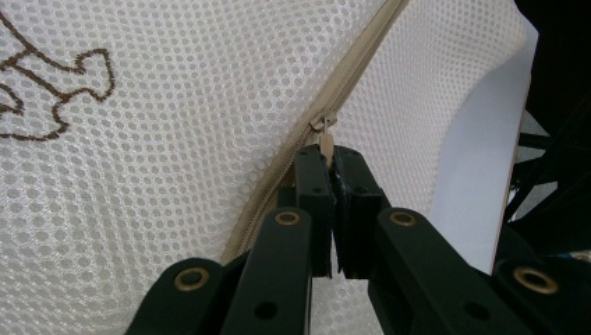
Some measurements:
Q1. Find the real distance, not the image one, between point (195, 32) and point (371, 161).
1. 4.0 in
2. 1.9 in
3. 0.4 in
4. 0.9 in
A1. 1. 4.0 in

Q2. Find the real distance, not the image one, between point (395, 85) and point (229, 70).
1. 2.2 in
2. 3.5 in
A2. 2. 3.5 in

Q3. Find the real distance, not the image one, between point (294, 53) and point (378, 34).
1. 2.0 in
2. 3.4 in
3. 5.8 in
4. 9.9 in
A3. 1. 2.0 in

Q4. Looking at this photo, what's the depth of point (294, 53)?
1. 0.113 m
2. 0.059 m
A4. 1. 0.113 m

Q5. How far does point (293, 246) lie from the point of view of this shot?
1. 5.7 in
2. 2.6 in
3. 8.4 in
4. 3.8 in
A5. 2. 2.6 in

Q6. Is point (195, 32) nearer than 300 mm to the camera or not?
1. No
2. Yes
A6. 2. Yes

